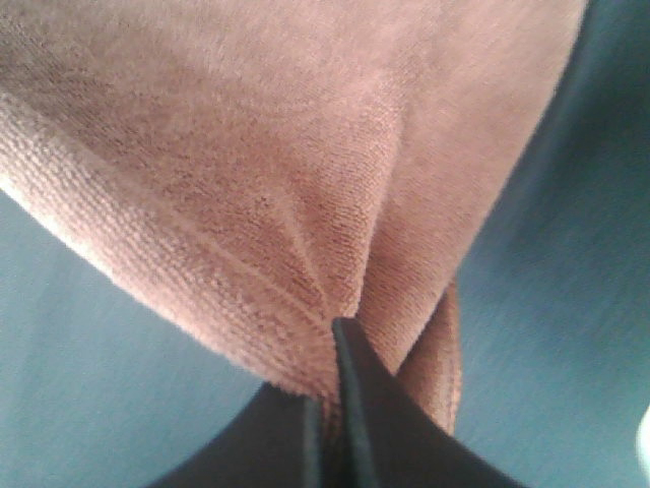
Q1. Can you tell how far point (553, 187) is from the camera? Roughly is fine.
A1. ~0.24 meters

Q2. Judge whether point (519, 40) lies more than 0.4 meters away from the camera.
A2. no

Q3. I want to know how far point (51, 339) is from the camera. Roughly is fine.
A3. ~0.32 meters

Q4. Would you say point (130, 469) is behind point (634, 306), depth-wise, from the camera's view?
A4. yes

